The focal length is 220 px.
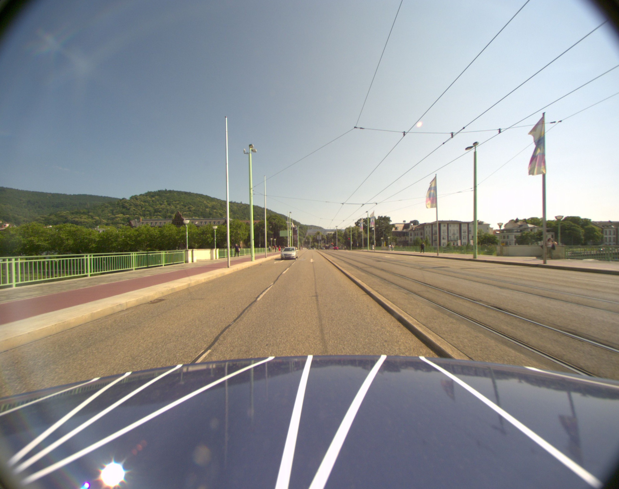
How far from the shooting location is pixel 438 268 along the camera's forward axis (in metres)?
13.4

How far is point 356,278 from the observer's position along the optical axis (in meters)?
10.00

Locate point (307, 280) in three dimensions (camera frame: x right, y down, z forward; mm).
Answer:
(-146, 1577, 10150)

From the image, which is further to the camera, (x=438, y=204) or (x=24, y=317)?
(x=438, y=204)

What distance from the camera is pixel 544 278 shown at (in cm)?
1037

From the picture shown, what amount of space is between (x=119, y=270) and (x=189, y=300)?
753 centimetres

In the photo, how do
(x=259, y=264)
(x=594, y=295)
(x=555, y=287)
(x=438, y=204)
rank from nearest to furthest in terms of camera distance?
(x=594, y=295) < (x=555, y=287) < (x=259, y=264) < (x=438, y=204)

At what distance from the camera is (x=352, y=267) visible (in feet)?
48.9

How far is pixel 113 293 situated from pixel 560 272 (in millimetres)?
21446

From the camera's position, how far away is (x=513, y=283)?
26.9ft

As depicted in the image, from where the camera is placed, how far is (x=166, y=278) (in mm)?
10561

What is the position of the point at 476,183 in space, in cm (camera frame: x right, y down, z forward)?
(1538, -592, 2016)

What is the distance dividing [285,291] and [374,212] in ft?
160

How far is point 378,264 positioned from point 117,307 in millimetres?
15201

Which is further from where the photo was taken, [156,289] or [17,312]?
[156,289]

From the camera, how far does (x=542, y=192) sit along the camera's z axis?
46.8 ft

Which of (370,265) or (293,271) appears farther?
(370,265)

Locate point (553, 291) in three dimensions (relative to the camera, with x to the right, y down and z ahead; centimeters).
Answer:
(758, 139, 678)

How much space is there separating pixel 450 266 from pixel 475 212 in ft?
26.2

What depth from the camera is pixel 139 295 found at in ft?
22.9

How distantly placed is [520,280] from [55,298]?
1738 centimetres

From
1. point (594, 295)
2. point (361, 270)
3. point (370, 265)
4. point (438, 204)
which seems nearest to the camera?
point (594, 295)

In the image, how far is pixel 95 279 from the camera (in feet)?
33.3
